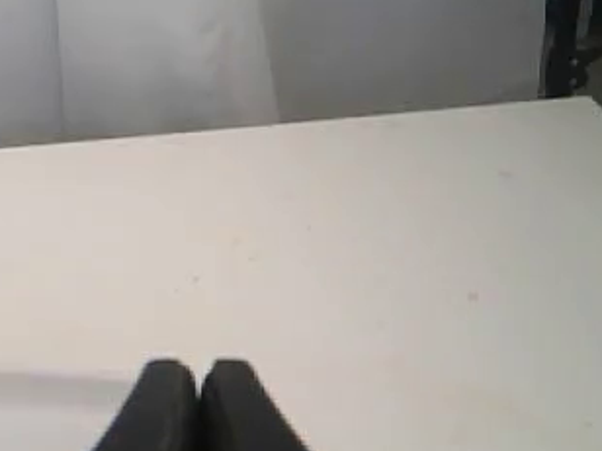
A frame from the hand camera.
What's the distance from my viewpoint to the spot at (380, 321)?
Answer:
The camera is 50 centimeters from the spot at (380, 321).
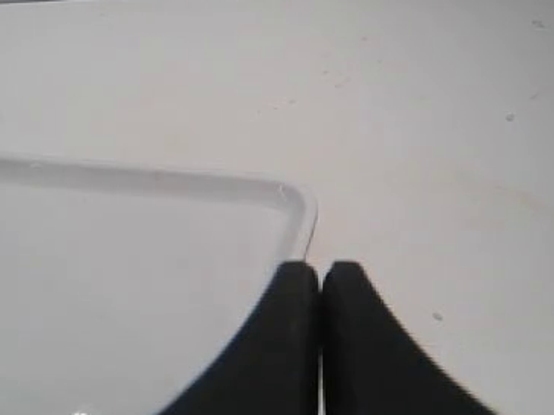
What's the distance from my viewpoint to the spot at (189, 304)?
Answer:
The camera is 37 centimeters from the spot at (189, 304).
